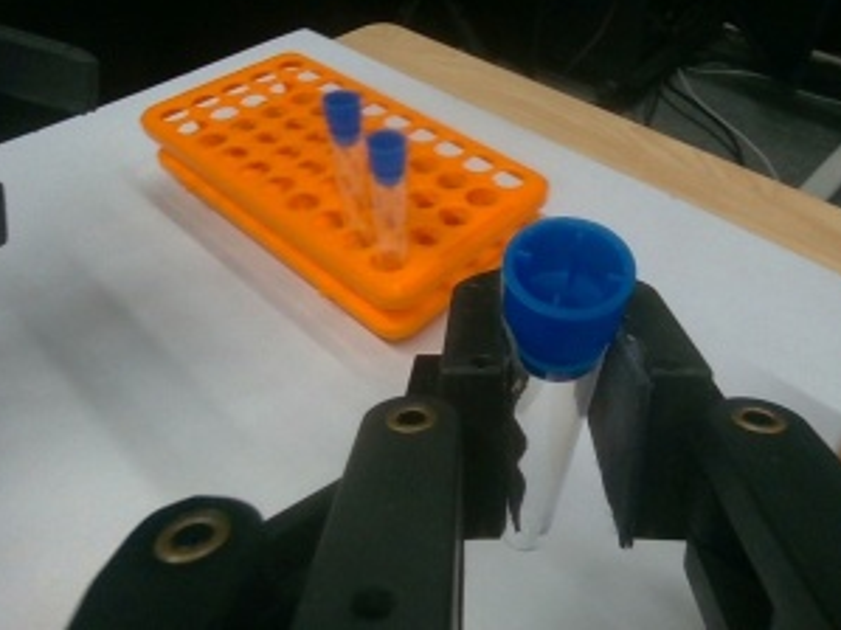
What's the physical length of the blue cap @ (569, 260)?
A) 11 mm
B) 23 mm
C) 50 mm
D) 5 mm
=> B
How wide does the blue cap @ (569, 260) measure?
A) 30 mm
B) 16 mm
C) 56 mm
=> B
Quick one: depth of the orange rack @ (237, 130)?
A) 681 mm
B) 381 mm
C) 2178 mm
D) 1218 mm
=> B
